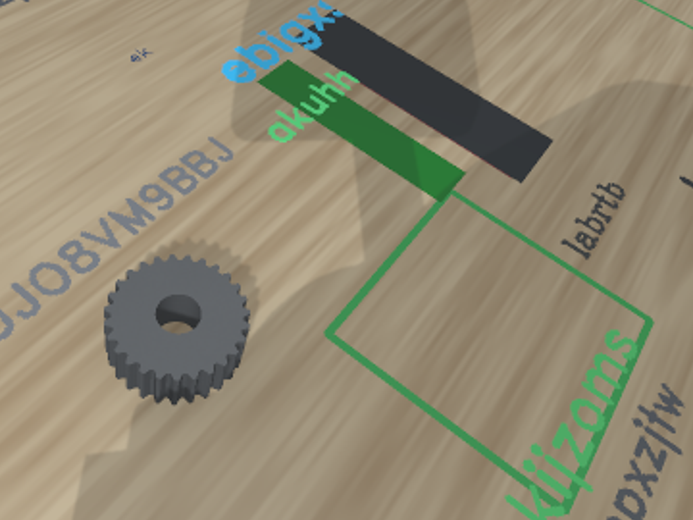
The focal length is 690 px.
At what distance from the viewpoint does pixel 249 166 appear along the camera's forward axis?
19.7 centimetres

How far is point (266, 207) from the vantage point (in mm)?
190

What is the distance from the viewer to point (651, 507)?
0.167 meters

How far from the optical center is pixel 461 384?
0.567 ft

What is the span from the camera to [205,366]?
0.145m

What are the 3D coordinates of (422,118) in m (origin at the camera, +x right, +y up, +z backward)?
(0.025, 0.046, -0.227)

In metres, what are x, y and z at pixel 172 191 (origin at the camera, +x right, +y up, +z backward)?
(-0.047, 0.019, -0.185)

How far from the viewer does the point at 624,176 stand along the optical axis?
0.767ft

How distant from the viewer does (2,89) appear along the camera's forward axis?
7.55 inches

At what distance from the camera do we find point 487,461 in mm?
163

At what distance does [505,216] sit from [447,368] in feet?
0.189
